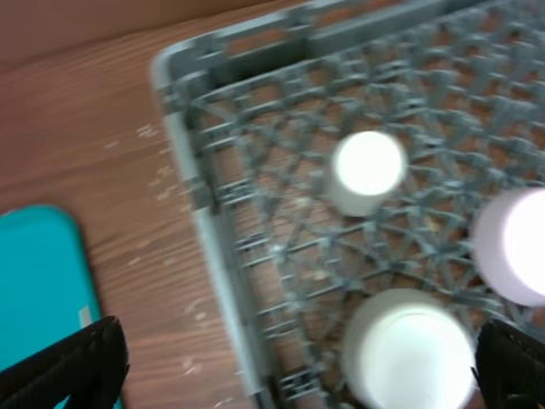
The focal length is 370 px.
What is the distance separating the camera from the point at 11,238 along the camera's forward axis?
44.6cm

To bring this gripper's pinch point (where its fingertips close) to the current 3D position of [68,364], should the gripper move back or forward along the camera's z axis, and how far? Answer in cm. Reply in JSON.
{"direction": "back", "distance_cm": 1.9}

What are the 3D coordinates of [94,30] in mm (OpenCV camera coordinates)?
(-219, -216, 469)

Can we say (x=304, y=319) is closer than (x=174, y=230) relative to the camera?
Yes

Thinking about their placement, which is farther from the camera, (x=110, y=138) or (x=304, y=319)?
(x=110, y=138)

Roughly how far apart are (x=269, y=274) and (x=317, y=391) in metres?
0.129

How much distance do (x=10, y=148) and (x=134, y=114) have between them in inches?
6.21

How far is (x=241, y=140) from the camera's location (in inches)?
17.18

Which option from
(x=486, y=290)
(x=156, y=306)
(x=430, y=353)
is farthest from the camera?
(x=156, y=306)

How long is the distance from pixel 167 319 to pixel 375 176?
275 millimetres

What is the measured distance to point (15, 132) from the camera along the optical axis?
47.8 cm

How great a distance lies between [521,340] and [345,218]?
1.111ft

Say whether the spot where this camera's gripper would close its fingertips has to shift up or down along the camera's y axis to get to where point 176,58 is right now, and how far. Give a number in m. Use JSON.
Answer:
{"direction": "up", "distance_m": 0.178}

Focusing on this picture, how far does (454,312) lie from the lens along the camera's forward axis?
37.7 cm

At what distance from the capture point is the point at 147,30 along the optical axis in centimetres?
48.5

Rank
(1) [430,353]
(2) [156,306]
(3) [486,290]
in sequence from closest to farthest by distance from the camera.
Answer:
(1) [430,353]
(3) [486,290]
(2) [156,306]

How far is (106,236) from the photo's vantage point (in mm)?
441

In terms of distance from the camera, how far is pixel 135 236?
0.437m

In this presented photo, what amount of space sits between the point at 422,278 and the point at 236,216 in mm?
217

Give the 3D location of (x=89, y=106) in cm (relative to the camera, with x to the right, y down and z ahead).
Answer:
(-22.7, -12.2, 47.4)

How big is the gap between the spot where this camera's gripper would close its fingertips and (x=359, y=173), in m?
0.232

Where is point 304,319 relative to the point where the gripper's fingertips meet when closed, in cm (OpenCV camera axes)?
(2.9, 9.0, 30.2)

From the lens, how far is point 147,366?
409 mm

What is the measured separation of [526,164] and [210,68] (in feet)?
1.189

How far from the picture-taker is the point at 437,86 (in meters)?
0.398

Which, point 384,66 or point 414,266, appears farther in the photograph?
point 384,66

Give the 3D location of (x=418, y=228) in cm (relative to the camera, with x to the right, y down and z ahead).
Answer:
(16.3, 2.7, 40.0)
